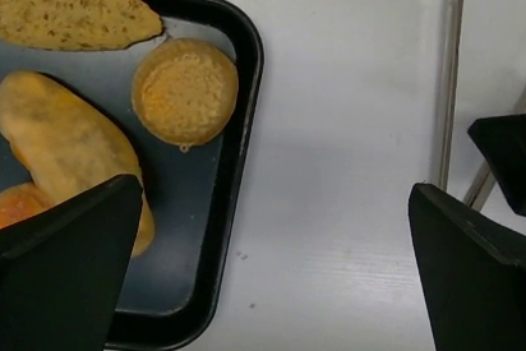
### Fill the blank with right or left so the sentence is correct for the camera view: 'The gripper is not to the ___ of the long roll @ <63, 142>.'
left

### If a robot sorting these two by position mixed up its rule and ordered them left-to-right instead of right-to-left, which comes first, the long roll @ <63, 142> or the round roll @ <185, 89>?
the long roll

